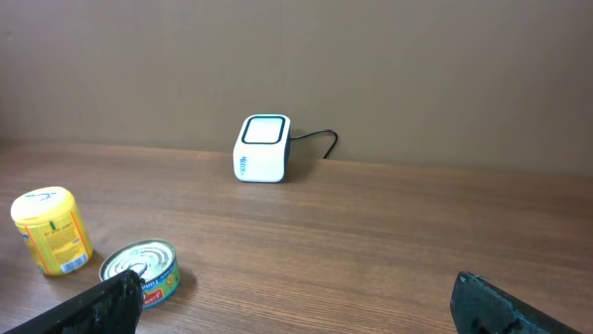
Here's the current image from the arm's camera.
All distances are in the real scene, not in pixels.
- line length the spot at pixel (128, 209) to the spot at pixel (438, 117): 54.4 cm
- the spot at pixel (126, 110) camera distance: 73.9 cm
- distance from camera to the spot at pixel (128, 209): 49.8 cm
- depth at the spot at pixel (311, 189): 53.4 cm
- foreground pick, the spot at pixel (27, 296) vs the spot at pixel (450, 57): the spot at pixel (27, 296)
- depth at the spot at pixel (438, 117): 57.7 cm
- camera-to-spot at pixel (437, 140) distance: 59.4 cm
- estimated 3D distance, the spot at pixel (311, 189) to the spot at pixel (126, 110): 49.2 cm
